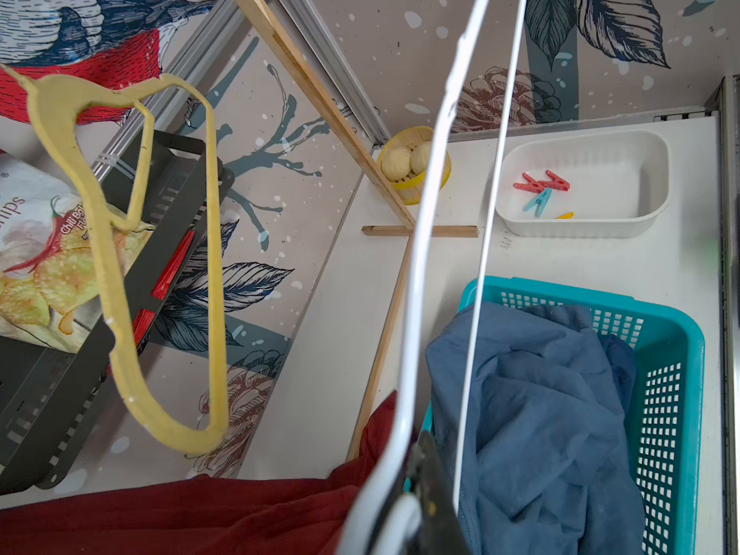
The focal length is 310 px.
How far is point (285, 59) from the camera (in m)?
0.364
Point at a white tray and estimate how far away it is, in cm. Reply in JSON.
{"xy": [616, 167], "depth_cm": 53.9}
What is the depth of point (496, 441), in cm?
32.5
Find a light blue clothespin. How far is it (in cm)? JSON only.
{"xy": [541, 200], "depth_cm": 57.1}
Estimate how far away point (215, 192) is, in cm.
32.2
